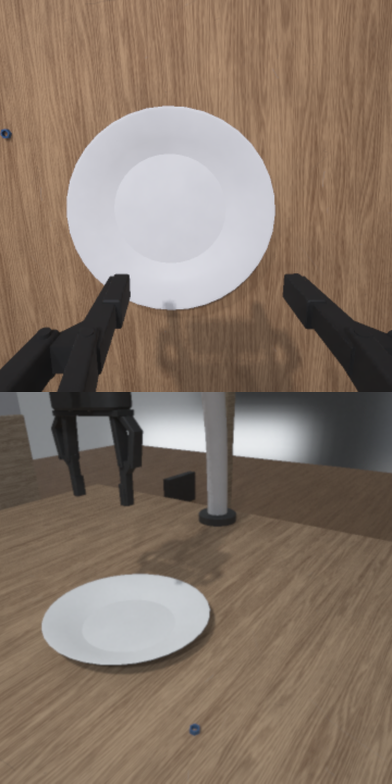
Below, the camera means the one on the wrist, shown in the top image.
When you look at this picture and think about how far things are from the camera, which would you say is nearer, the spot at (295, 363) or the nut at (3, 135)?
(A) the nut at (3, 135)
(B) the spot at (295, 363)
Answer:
A
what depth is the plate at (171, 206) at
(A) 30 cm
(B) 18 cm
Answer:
A
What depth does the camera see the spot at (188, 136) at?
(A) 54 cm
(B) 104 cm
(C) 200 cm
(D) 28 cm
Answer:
D
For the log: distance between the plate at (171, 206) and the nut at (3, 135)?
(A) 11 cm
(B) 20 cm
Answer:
B
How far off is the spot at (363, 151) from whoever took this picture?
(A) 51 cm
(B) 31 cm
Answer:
B
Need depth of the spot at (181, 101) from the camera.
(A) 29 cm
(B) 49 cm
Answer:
A
